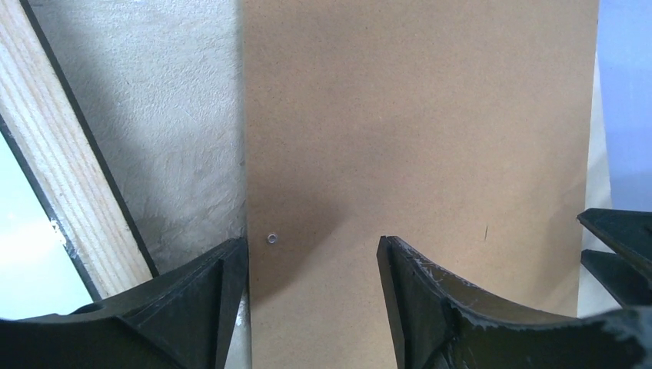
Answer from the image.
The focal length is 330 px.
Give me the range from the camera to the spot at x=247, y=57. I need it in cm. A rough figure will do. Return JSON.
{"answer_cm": 15}

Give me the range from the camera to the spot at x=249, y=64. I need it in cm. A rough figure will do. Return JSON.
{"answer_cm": 15}

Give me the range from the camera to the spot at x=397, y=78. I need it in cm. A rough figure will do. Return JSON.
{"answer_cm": 18}

